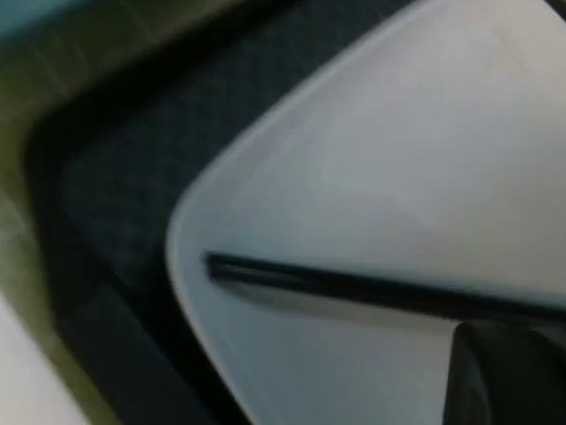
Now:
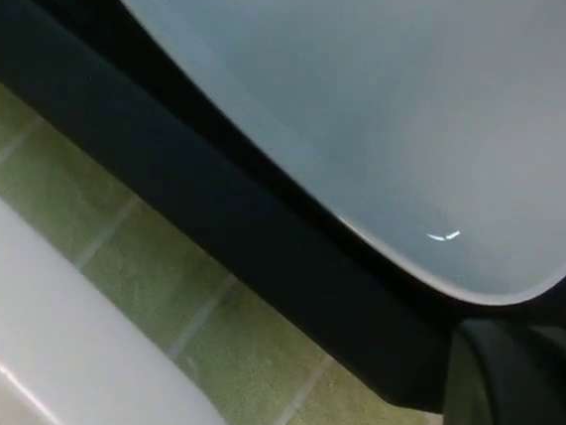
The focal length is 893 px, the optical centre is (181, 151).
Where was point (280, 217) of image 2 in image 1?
out of view
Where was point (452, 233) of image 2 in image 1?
out of view
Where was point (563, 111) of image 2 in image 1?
out of view
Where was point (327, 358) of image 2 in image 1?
out of view
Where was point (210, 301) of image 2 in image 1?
out of view
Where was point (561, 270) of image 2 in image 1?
out of view
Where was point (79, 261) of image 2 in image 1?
out of view
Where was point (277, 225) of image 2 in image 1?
out of view
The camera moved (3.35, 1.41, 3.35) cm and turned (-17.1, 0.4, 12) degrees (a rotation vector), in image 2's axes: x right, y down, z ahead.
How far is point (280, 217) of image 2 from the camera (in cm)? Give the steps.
Same point in image 1: out of view, so can't triangulate
Depth ~ 26.5 cm
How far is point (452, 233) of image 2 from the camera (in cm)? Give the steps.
Same point in image 1: out of view, so can't triangulate
Depth ~ 29.1 cm
